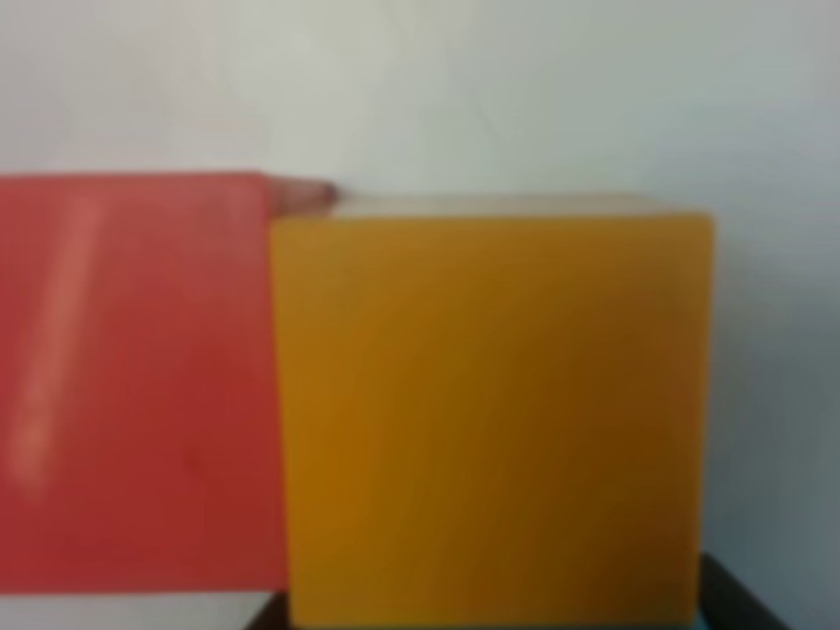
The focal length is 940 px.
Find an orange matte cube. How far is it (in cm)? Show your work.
Position in the image: (491, 359)
Opposite edges: (282, 413), (702, 410)
Span in pixels = √((702 - 282)² + (413 - 410)²) = 420 px
Actual span ≈ 3.8 cm
Depth = focal length × actual span / span in pixels = 940 × 3.8 / 420 = 8.5 cm
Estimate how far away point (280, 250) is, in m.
0.080
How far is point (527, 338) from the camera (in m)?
0.082
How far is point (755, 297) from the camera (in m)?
0.130
